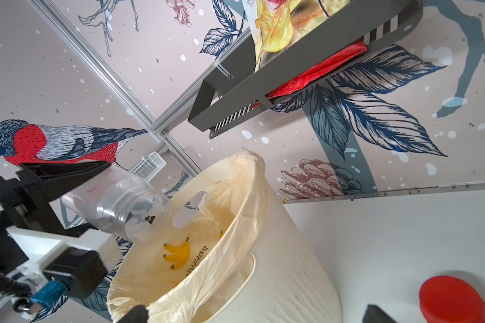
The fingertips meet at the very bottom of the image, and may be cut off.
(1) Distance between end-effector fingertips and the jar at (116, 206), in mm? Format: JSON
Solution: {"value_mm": 215}
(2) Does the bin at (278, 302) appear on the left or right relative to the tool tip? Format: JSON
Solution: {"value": "right"}
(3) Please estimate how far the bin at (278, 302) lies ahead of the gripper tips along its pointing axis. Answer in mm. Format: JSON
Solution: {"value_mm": 119}
